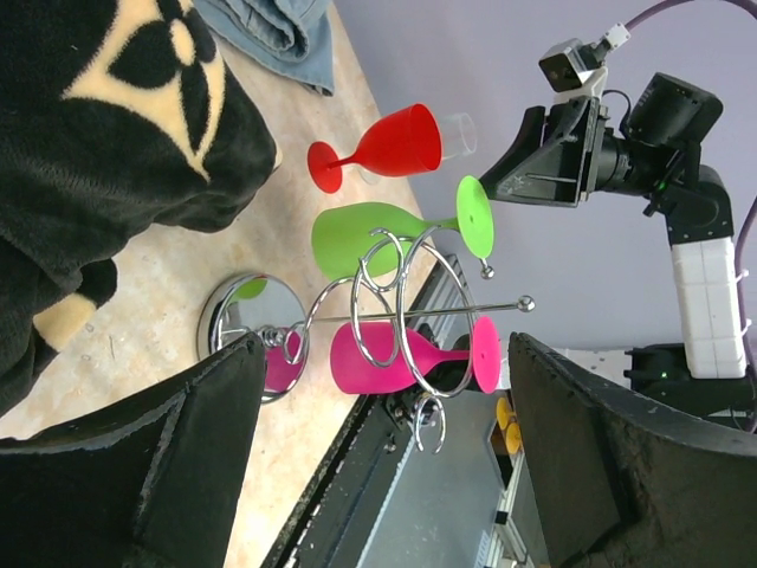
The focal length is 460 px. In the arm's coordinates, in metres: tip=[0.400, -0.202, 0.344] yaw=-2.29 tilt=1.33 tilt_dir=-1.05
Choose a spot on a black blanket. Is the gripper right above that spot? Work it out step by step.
Black blanket: pixel (130, 129)
Spot straight below the gripper: (39, 387)
Offset right in the picture ≈ -0.037 m, after correcting for the viewing angle (in raw pixels, the point is right of the landing spot)
Offset up in the picture ≈ 0.120 m
Picture right, in the arm's axes = (cos(yaw), sin(yaw)) = (cos(-2.29), sin(-2.29)) = (-0.659, -0.752)
Picture up, in the arm's axes = (-sin(yaw), cos(yaw)) = (0.752, -0.659)
Move = offset right × picture right + offset up × picture up = -0.037 × (-0.659, -0.752) + 0.120 × (0.752, -0.659) = (0.115, -0.051) m
Goal = tip + move = (0.400, -0.202) + (0.115, -0.051) = (0.515, -0.253) m
Distance to move = √(0.115² + (-0.051)²) = 0.126 m
Lined up (within 0.02 m)? 0.126 ≥ 0.02, so no
